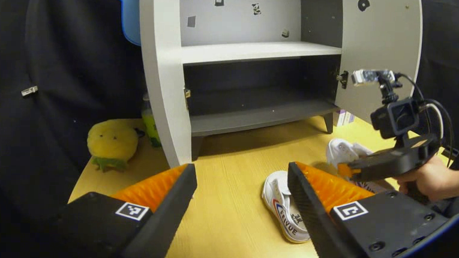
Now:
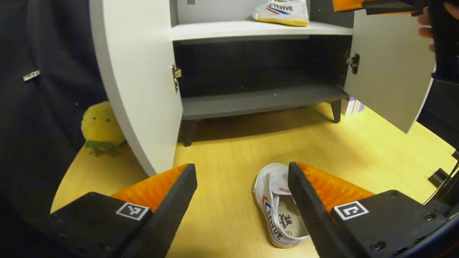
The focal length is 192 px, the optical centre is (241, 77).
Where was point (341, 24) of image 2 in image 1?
[330, 44]
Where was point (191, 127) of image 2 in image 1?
[197, 143]
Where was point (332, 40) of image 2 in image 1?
[322, 60]
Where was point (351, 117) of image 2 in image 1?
[343, 128]
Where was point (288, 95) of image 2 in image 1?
[285, 110]
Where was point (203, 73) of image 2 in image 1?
[205, 94]
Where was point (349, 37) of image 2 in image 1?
[338, 56]
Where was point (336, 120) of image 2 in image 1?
[329, 131]
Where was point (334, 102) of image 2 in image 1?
[326, 115]
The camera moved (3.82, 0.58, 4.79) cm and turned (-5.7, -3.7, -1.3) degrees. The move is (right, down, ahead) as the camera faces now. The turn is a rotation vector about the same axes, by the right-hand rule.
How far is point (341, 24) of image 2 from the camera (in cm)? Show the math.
Same point in image 1: (330, 44)
Lens distortion: too large to triangulate
Estimated depth ≈ 50.1 cm
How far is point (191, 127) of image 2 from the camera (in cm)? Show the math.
Same point in image 1: (197, 143)
Lens distortion: too large to triangulate
Estimated depth ≈ 49.2 cm
